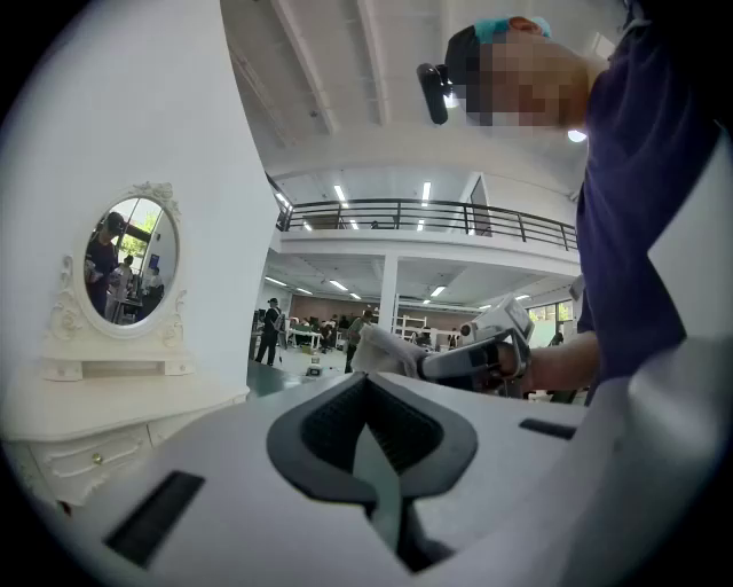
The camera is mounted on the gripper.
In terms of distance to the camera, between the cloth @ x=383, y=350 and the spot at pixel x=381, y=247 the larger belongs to the spot at pixel x=381, y=247.
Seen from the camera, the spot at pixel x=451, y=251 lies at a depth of nine feet.
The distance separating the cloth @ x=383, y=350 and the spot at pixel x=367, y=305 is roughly twenty feet.
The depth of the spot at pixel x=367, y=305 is twenty-one feet.
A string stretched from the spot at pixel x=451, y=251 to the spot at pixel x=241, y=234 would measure nine feet.
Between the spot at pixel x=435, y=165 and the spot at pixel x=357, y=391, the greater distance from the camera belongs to the spot at pixel x=435, y=165.
